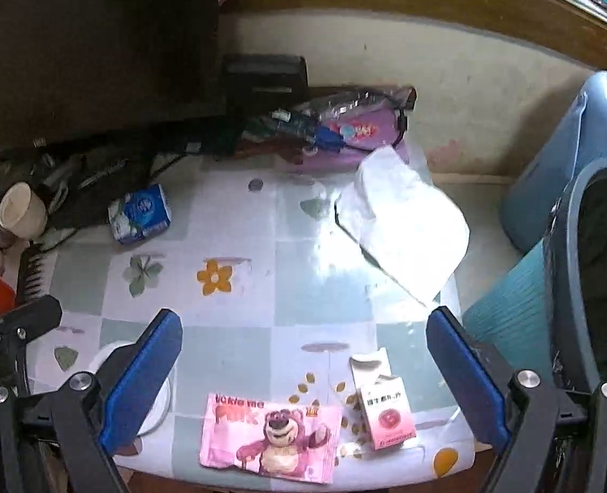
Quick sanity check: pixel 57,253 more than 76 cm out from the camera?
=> No.
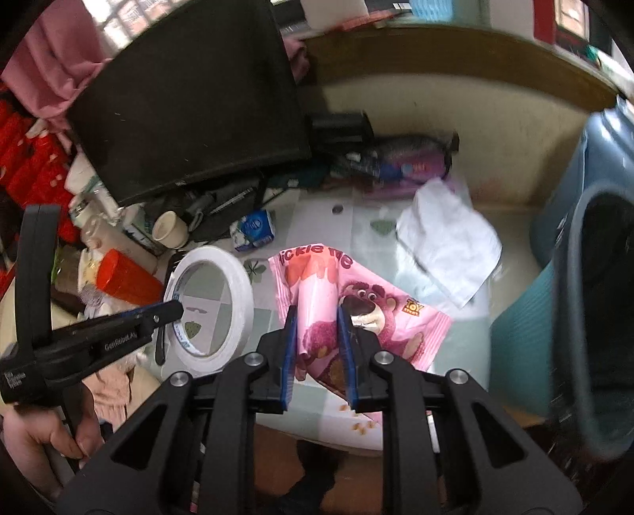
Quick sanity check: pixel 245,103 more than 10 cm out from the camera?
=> Yes.
